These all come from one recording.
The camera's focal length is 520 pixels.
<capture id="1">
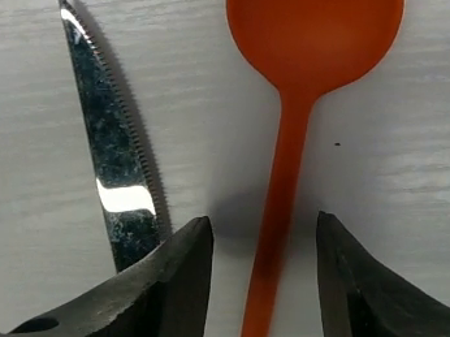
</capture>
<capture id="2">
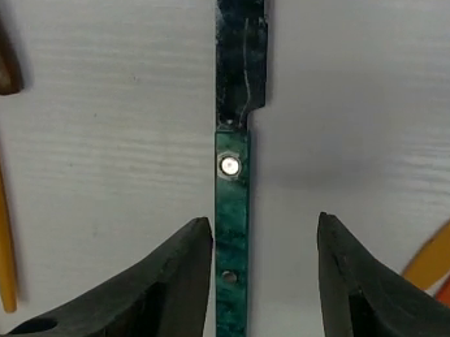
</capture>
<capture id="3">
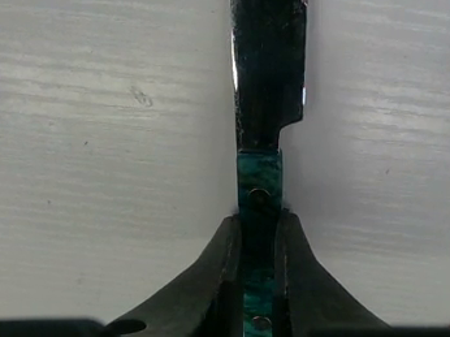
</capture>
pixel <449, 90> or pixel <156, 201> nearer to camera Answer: pixel <449, 90>
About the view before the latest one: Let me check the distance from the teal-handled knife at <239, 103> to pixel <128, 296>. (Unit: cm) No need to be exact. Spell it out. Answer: ten centimetres
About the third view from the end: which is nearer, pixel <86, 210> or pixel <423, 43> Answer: pixel <423, 43>
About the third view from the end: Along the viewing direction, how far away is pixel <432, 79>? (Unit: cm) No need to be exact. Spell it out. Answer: thirteen centimetres
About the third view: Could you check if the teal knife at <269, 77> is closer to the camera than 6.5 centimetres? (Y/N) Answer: N
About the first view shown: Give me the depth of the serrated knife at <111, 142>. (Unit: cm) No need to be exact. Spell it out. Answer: fifteen centimetres
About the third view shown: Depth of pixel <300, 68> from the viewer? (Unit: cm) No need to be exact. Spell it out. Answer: twelve centimetres
